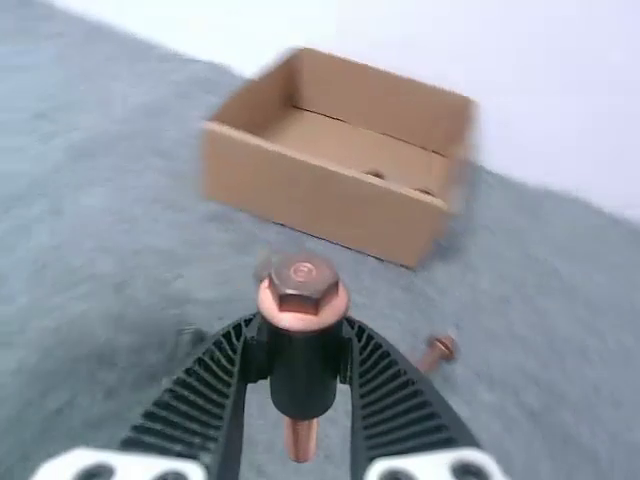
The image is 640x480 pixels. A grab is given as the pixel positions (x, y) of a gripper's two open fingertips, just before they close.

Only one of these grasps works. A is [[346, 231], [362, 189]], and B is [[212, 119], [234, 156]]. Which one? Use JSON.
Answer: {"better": "A", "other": "off_balance"}

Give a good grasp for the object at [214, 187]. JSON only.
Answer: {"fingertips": [[432, 154], [481, 170]]}

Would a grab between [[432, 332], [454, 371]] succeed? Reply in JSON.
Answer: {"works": true}

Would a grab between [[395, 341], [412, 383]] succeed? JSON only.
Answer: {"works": false, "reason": "misses"}

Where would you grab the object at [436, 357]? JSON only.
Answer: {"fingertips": [[415, 332], [449, 380]]}

